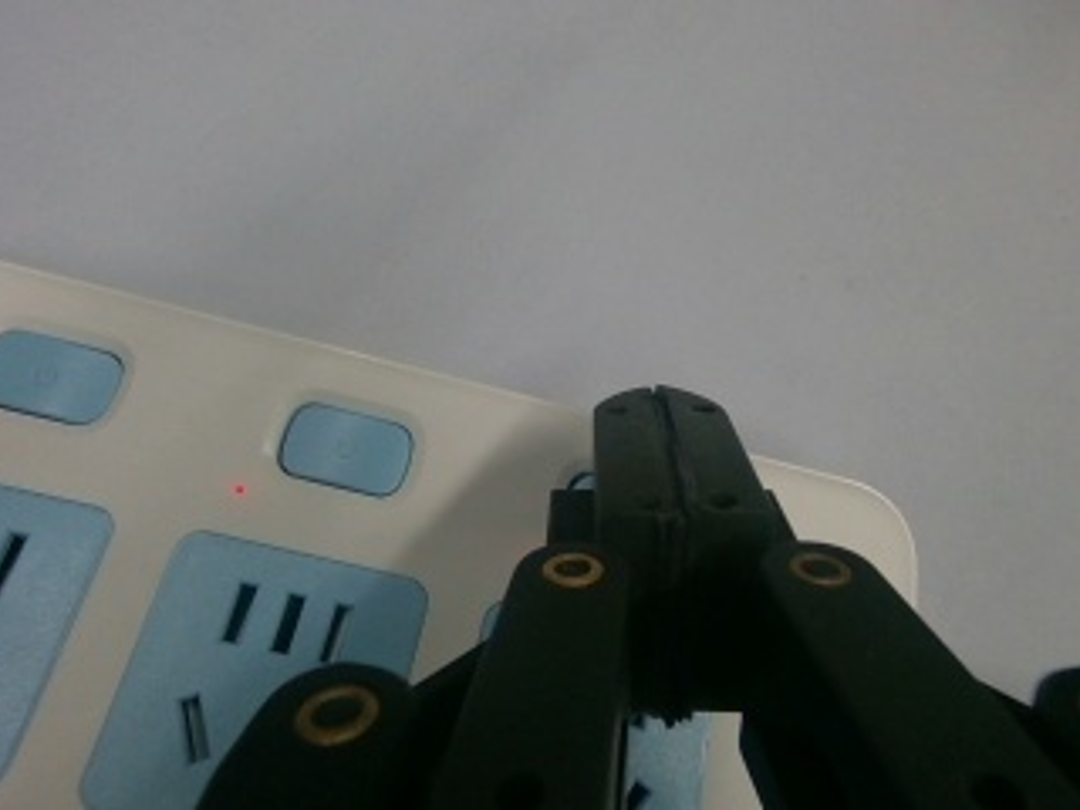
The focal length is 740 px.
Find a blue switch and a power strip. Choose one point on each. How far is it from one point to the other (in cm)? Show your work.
Blue switch: at (48, 379), depth ≈ 10.2 cm
Power strip: at (197, 504), depth ≈ 10.1 cm
Gap across the image ≈ 2.8 cm
Depth gap = 10.2 − 10.1 = 0.1 cm
Distance = √(gap across the image² + depth gap²) = √(2.8² + 0.1²) = 2.8 cm
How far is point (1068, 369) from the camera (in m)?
0.175
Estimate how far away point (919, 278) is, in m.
0.176
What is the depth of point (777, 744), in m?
0.070
